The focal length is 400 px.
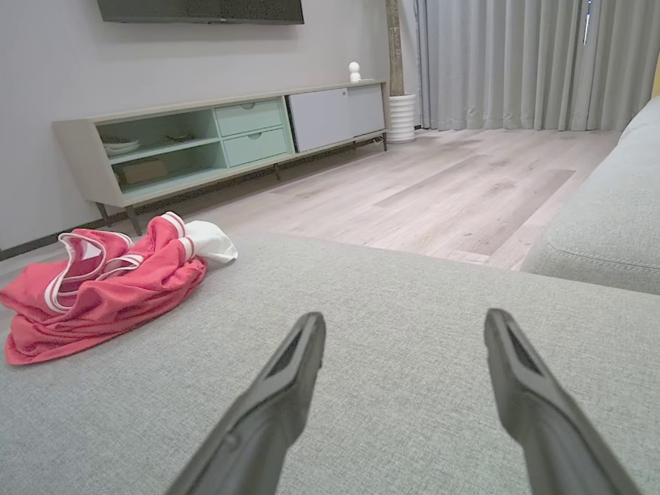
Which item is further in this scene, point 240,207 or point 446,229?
point 240,207

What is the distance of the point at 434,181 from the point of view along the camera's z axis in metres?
2.19

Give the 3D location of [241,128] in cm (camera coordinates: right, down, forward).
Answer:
(-44.3, -60.8, 224.6)

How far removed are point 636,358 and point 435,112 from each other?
400.3 cm

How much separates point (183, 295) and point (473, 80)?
3778 millimetres

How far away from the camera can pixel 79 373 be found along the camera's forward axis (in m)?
0.34

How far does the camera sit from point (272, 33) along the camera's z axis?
272.3 cm

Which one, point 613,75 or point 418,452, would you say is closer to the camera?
point 418,452

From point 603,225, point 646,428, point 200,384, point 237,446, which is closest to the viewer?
point 237,446

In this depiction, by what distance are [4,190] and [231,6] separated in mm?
1456

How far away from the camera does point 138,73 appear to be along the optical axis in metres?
2.22

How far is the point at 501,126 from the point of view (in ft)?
11.52

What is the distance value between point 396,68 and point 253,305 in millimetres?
3340

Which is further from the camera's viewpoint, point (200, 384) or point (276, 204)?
point (276, 204)

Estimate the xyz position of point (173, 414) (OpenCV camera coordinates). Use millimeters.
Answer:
(-101, 109, 268)

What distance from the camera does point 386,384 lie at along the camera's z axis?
24.7 centimetres

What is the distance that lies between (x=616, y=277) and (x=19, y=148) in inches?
89.78

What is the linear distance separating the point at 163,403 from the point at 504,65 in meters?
3.83

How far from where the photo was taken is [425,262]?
437 mm

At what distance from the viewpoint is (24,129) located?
1942 millimetres

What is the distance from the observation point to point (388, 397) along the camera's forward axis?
0.24 meters

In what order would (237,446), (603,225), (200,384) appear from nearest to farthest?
(237,446) → (200,384) → (603,225)

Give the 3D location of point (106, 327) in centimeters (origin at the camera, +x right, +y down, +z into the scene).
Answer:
(-19.3, 7.1, 37.4)
